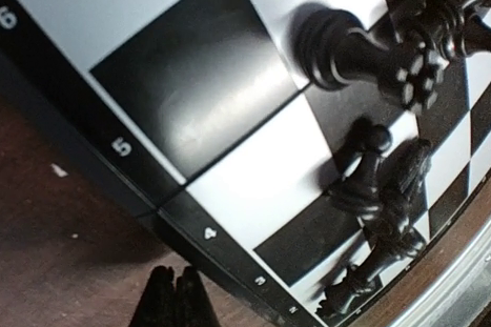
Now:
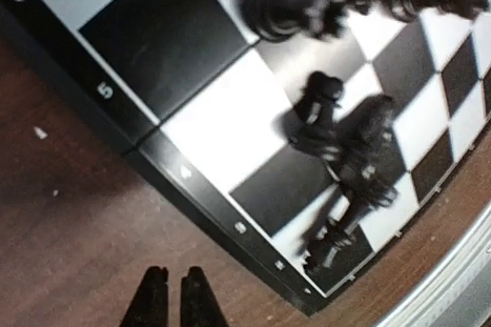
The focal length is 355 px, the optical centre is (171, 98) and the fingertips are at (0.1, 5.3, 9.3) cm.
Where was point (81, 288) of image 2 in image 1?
out of view
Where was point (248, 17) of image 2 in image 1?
[303, 58]
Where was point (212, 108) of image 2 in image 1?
[248, 163]
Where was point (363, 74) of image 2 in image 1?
[404, 117]
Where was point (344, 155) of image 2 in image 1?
[382, 210]
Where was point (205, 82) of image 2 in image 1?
[243, 135]
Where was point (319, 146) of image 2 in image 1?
[359, 206]
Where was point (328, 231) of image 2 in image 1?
[347, 275]
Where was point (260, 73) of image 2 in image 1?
[304, 121]
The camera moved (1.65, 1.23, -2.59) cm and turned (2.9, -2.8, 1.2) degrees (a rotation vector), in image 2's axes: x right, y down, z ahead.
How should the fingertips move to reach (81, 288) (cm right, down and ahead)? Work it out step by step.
Same point in image 1: out of view, so can't triangulate
Estimated depth ≈ 12.7 cm
Right of the camera ≈ -3.7 cm
Down from the camera ≈ 7.7 cm
Offset = (right, down, depth) − fingertips = (-3.7, 7.7, 12.7) − (0.1, 5.3, 9.3) = (-3.8, 2.4, 3.4) cm
Between the fingers? no
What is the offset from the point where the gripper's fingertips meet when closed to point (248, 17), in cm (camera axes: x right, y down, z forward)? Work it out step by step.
Same point in image 1: (303, 58)
Lens distortion: too large to triangulate
Estimated depth ≈ 9.2 cm
Right of the camera = (x − centre x) × depth / focal length = (248 − 171) × 9.2 / 355 = 2.0 cm
Down from the camera = (y − centre y) × depth / focal length = (17 − 98) × 9.2 / 355 = -2.1 cm
Offset = (right, down, depth) − fingertips = (2.0, -2.1, 9.2) − (0.1, 5.3, 9.3) = (1.9, -7.4, -0.1) cm
Between the fingers? no
